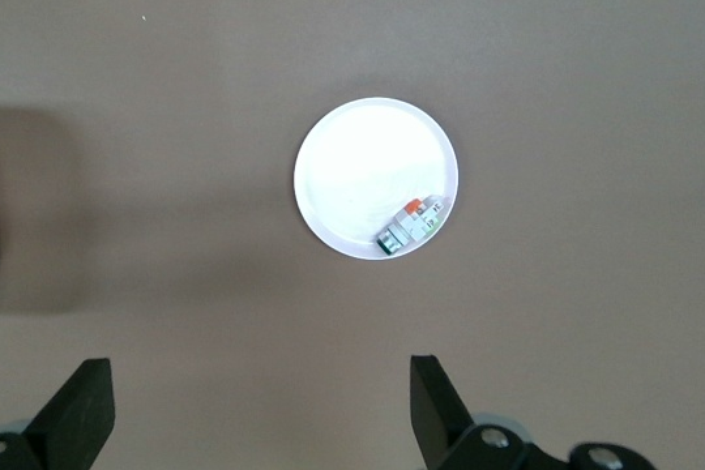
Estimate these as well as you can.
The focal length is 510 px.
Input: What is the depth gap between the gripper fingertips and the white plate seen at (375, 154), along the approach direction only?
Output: 42 cm
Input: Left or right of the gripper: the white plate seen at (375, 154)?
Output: right
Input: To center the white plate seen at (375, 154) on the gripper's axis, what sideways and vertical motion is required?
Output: right 11 cm; up 4 cm
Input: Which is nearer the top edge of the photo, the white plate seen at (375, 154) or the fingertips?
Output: the white plate seen at (375, 154)
